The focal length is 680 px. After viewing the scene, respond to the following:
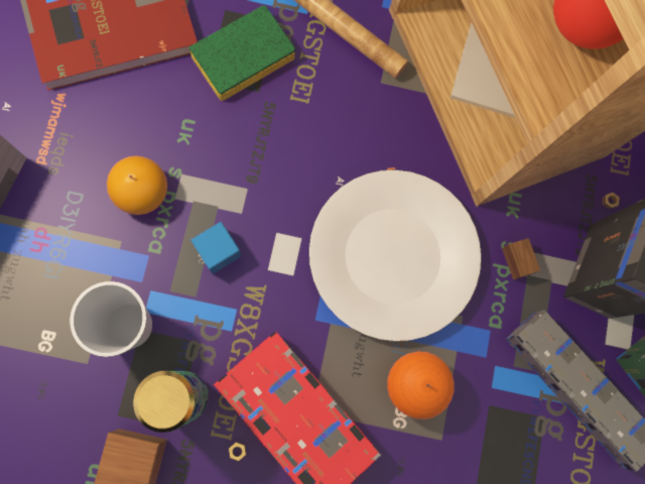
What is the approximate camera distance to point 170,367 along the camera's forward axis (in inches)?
28.68

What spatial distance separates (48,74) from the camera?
0.760m

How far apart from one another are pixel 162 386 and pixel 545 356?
399mm

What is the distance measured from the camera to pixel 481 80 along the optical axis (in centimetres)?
79.2

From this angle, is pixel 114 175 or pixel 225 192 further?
pixel 225 192

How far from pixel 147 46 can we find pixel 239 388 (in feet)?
1.308

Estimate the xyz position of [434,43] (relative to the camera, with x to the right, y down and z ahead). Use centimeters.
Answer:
(13.4, -23.6, 80.6)

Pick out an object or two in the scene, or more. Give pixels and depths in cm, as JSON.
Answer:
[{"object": "cube", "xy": [216, 247], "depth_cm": 71.8}, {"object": "can", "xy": [169, 399], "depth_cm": 59.3}, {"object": "block", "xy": [520, 258], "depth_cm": 75.2}, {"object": "box", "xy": [295, 416], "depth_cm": 68.9}]

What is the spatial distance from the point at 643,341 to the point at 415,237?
10.89 inches

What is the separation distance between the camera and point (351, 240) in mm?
764

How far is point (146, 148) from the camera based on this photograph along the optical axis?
2.535ft

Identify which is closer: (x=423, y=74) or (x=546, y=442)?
(x=546, y=442)

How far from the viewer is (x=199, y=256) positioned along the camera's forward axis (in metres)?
0.753

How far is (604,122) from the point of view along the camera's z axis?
57.2 cm

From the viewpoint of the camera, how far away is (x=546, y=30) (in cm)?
61.9

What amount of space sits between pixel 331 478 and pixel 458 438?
151 millimetres

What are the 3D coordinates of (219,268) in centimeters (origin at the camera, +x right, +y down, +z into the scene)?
(-11.3, 2.9, 74.3)
